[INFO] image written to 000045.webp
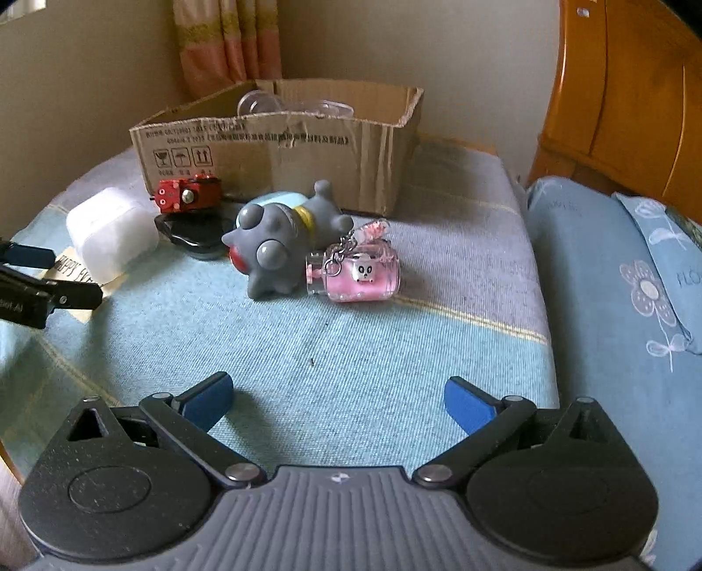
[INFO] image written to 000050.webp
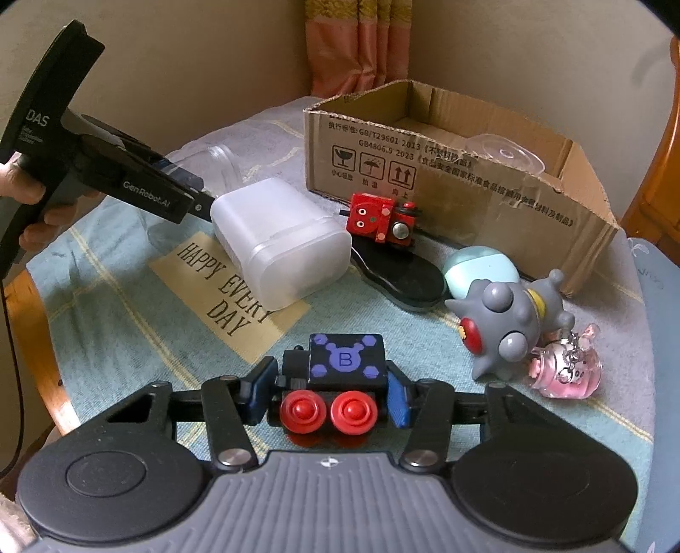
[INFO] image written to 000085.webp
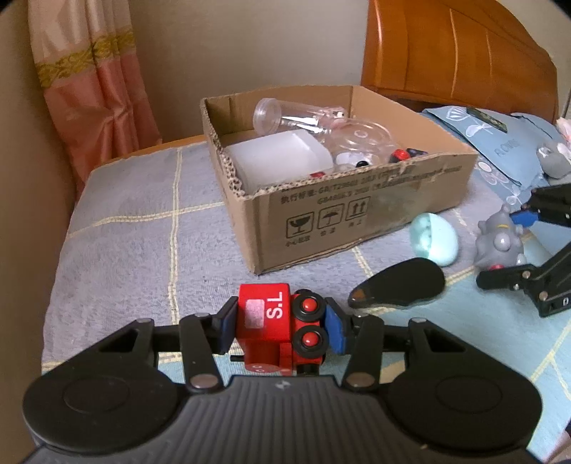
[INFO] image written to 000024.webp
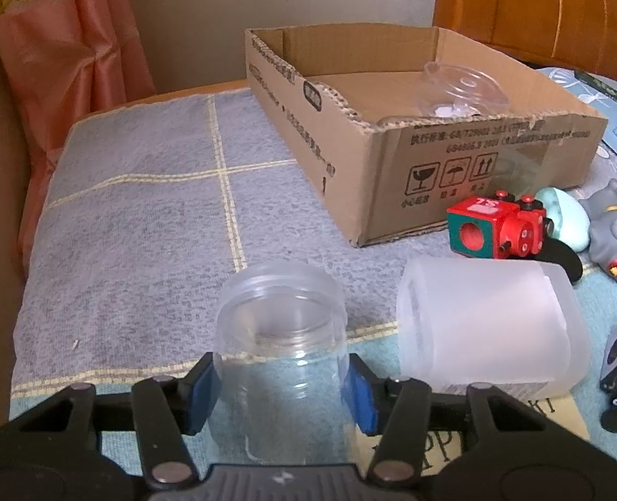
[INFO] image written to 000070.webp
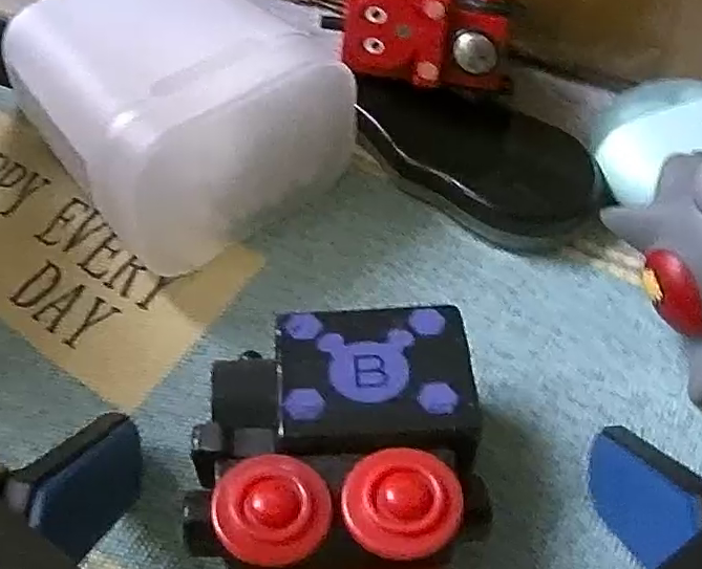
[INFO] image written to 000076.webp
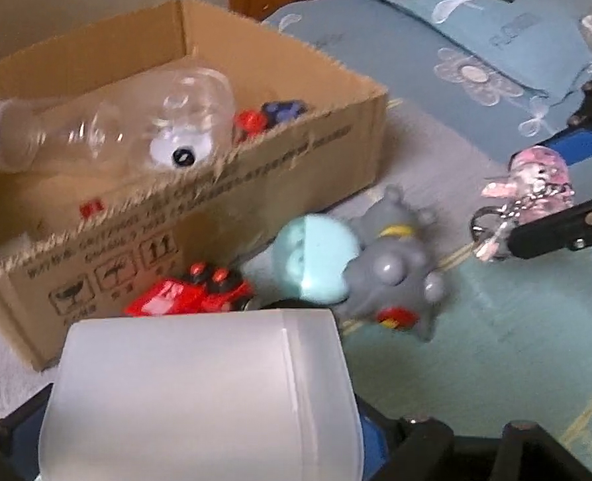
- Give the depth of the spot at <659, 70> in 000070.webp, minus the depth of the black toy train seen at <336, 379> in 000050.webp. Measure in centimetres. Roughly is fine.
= 10
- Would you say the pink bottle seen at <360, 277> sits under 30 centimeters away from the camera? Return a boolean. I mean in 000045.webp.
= true
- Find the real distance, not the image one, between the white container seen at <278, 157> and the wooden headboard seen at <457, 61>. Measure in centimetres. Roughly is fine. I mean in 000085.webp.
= 99
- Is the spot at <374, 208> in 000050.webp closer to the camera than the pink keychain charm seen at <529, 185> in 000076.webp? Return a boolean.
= true
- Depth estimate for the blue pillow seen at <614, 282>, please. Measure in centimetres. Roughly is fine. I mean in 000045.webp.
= 37
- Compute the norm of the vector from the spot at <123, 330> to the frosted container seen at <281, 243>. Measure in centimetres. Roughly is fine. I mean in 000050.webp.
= 12
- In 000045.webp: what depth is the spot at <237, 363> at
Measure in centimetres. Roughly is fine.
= 16
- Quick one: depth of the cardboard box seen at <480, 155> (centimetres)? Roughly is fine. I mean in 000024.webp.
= 20
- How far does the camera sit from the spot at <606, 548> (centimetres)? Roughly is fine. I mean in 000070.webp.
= 15
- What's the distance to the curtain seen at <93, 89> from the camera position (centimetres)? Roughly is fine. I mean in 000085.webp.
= 37
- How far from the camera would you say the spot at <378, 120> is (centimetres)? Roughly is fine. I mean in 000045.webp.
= 41
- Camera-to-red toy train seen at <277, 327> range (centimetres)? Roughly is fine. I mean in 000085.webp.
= 13
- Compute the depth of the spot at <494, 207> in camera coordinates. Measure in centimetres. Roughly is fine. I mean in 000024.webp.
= 20
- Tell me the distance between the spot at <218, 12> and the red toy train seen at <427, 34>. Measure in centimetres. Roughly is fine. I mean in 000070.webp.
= 5
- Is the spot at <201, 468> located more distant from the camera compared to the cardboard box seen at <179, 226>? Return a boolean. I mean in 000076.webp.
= false
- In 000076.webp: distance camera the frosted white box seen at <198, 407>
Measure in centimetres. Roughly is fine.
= 11
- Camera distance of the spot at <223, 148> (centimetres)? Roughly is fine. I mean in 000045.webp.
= 23
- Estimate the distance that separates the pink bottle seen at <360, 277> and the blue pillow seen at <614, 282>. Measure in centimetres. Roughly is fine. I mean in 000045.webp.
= 46
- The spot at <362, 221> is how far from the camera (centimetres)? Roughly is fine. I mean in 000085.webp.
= 21
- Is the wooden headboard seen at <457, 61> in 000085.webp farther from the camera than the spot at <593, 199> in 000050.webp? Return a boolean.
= true
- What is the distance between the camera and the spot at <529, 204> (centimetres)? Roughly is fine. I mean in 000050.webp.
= 18
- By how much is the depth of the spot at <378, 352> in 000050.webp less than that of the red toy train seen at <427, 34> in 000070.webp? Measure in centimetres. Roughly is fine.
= 6
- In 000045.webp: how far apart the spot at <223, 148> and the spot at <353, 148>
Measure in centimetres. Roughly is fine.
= 11
